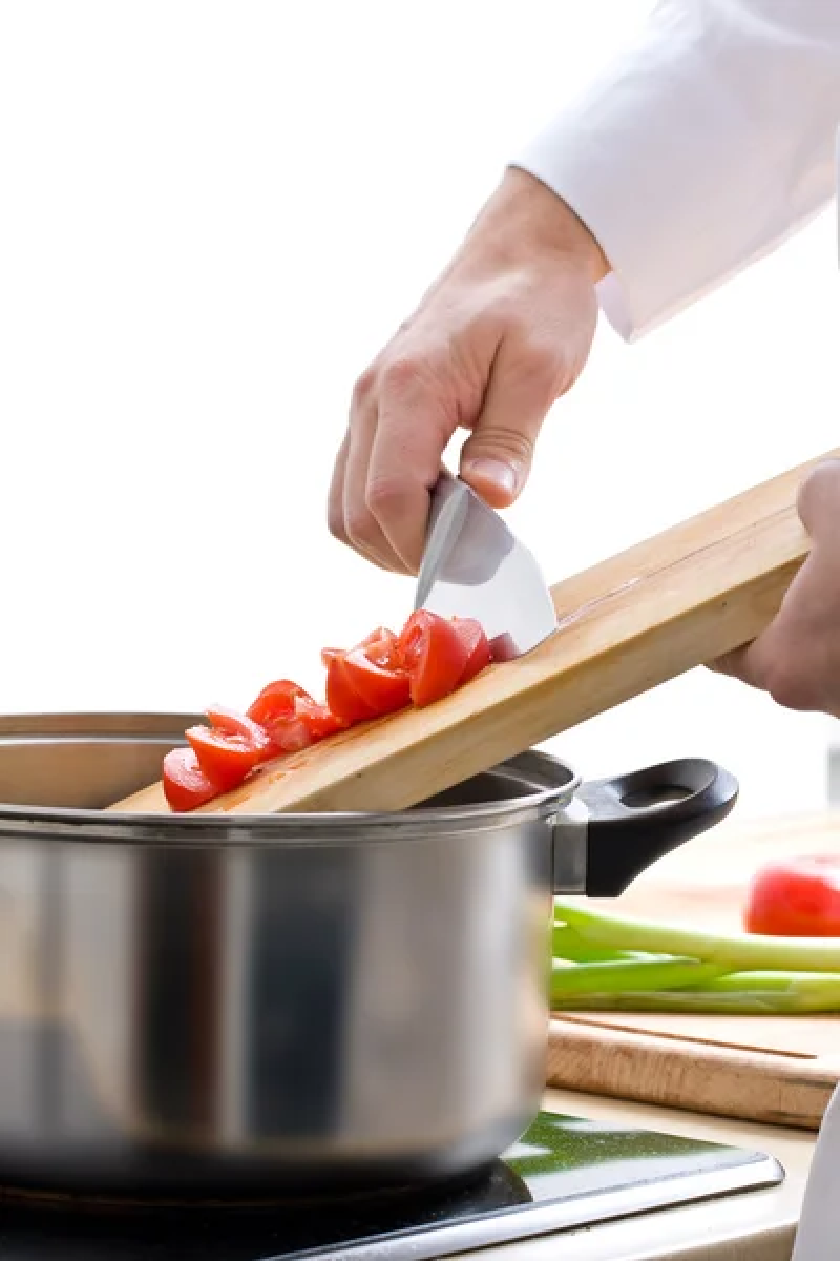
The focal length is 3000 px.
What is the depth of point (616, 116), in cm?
162.4
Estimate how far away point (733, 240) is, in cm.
167.1
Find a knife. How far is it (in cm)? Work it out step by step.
Location: (481, 572)
Edge pixels: (433, 490), (532, 648)
Size in the image = √((532 - 433)² + (648 - 490)²) = 186 px
Physical size ≈ 9.1 cm
Distance = focal length · physical size / size in the image = 3000 · 9.1 / 186 = 146.8 cm
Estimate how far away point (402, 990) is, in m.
1.24
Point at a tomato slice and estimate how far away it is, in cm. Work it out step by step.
Location: (431, 656)
Edge pixels: (427, 610), (433, 700)
Size in the image = √((433 - 427)² + (700 - 610)²) = 90 px
Physical size ≈ 4.2 cm
Distance = focal length · physical size / size in the image = 3000 · 4.2 / 90 = 140.0 cm
